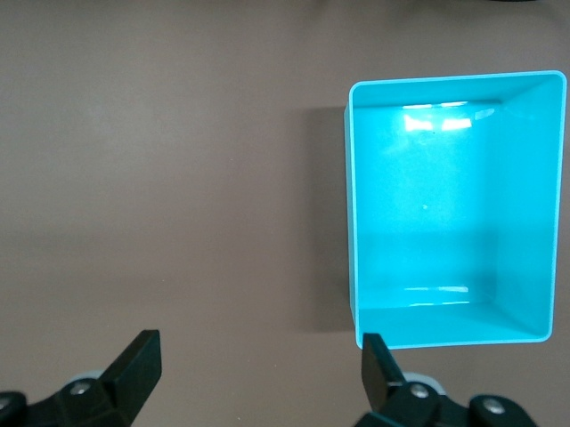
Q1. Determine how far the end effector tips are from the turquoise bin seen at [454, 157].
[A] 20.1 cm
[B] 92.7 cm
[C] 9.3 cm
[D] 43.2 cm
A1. D

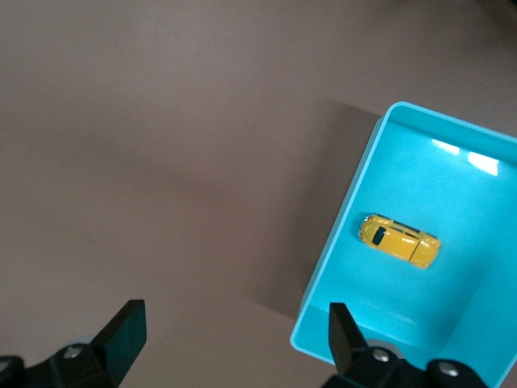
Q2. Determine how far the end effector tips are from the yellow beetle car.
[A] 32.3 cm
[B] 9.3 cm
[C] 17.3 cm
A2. A

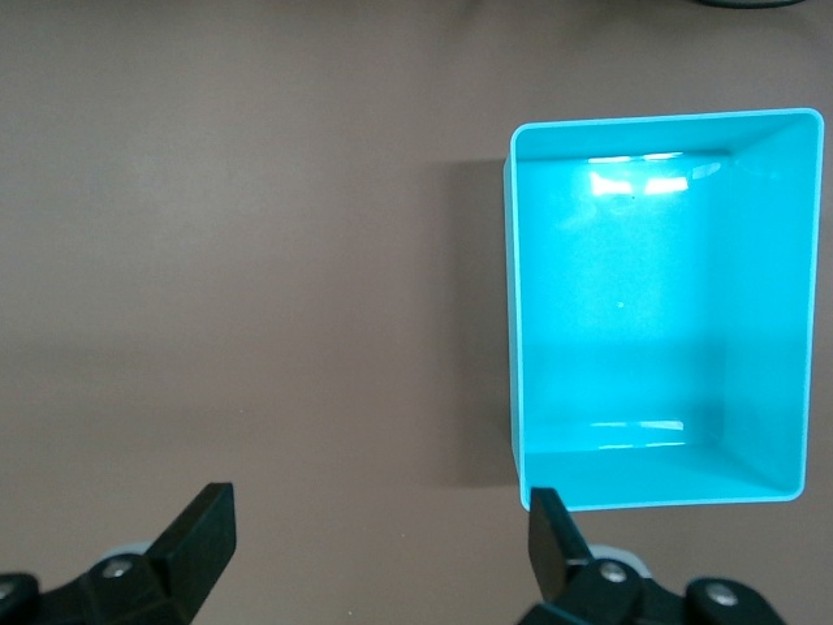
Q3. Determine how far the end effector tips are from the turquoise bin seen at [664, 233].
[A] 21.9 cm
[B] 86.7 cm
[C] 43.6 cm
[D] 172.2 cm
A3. C

